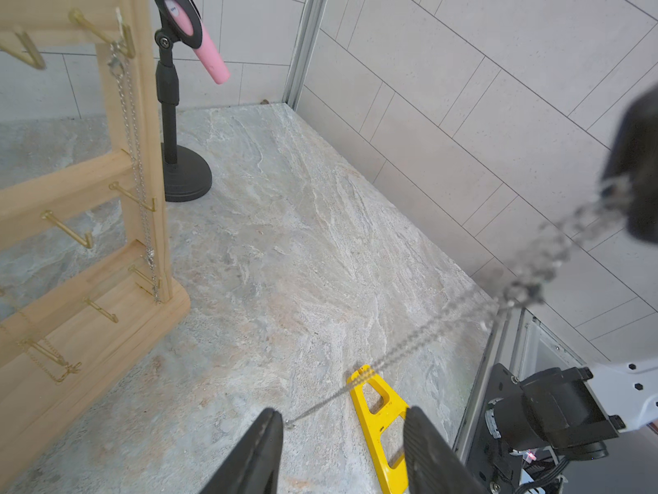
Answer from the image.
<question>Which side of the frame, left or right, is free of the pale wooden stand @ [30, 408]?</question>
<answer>Right.</answer>
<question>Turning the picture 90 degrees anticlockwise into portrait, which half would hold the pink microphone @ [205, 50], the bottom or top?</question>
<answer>Bottom.</answer>
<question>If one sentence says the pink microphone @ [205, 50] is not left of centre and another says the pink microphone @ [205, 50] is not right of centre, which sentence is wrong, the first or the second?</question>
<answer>The first.</answer>
